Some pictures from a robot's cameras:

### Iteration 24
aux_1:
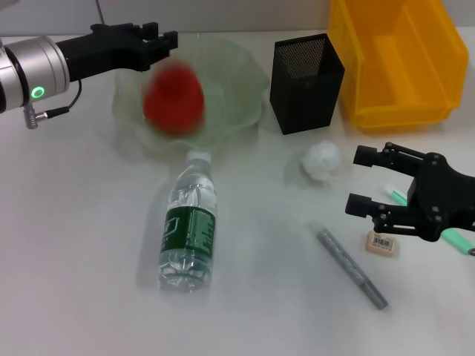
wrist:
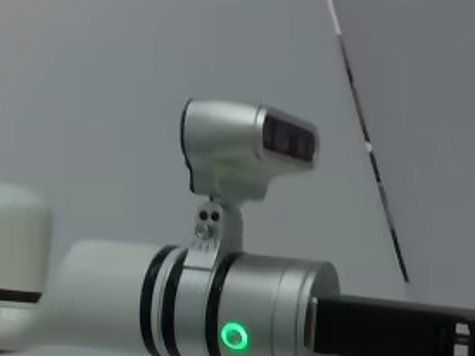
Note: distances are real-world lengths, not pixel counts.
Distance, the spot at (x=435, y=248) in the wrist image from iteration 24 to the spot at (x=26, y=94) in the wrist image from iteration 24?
387 mm

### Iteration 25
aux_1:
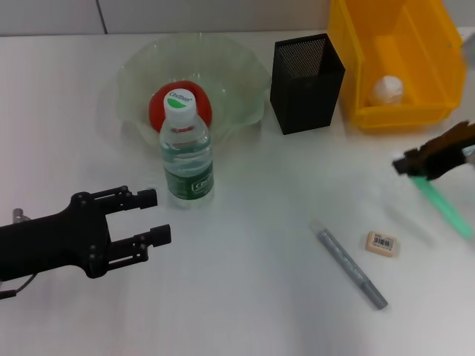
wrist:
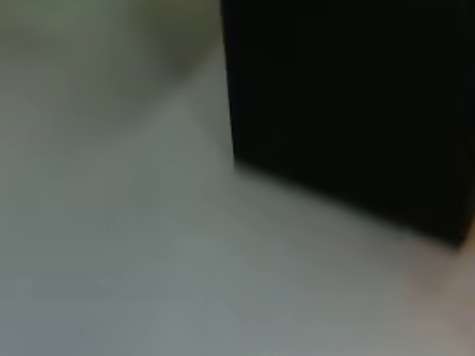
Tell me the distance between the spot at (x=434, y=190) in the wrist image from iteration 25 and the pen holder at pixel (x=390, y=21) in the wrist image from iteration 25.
62 mm
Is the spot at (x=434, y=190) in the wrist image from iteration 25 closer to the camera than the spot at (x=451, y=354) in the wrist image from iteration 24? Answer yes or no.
Yes
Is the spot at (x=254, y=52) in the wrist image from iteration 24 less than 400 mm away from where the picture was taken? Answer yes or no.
No
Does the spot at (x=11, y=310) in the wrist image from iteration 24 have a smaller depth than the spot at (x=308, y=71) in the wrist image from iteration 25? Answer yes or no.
No
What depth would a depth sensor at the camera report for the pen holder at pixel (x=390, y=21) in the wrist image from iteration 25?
236 mm
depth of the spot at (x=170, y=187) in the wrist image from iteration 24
938 mm
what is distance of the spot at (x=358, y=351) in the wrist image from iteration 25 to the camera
282 mm
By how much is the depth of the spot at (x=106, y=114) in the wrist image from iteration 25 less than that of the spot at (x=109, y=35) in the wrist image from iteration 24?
603 mm
